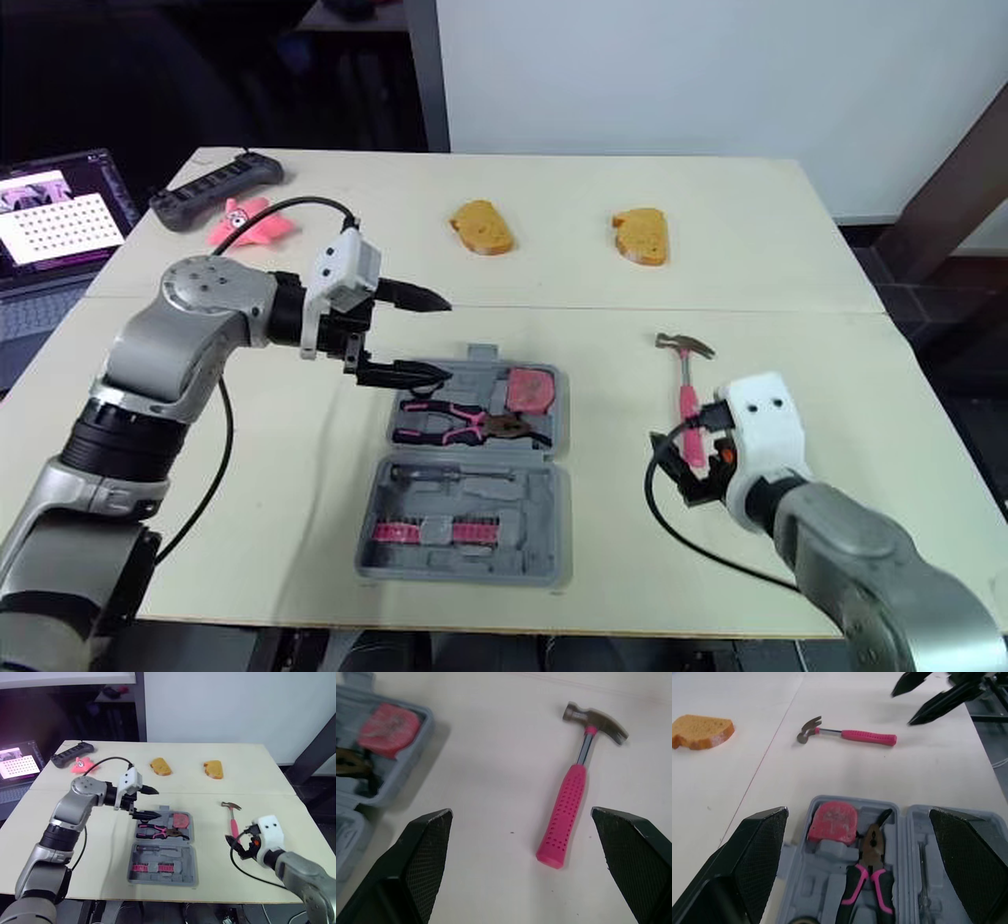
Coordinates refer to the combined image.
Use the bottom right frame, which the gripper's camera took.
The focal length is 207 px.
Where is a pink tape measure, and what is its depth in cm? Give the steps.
Pixel: (832, 821)
Edge pixels: (812, 820), (857, 824)
Size in the image = sqrt((857 - 812)**2 + (824 - 820)**2) = 45 px
True size ~ 5.7 cm
Depth = focal length * true size / size in the image = 207 * 5.7 / 45 = 26.2 cm
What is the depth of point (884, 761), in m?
0.350
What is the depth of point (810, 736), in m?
0.401
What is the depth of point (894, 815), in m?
0.270
